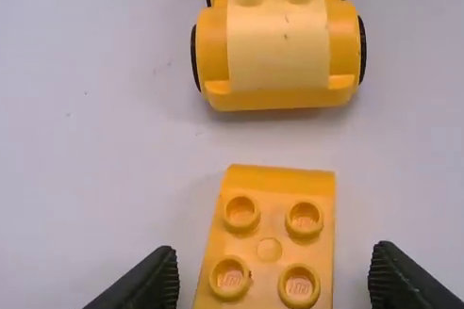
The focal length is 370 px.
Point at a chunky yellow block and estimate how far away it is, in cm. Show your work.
Location: (263, 294)
Edges: (204, 258), (332, 262)
Apparent size = √((332 - 204)² + (262 - 258)²) = 128 px
Actual size ≈ 3.0 cm
Depth = focal length × actual size / apparent size = 370 × 3.0 / 128 = 8.7 cm
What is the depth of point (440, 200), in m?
0.12
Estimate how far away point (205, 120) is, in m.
0.14
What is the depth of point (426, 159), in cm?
12.7
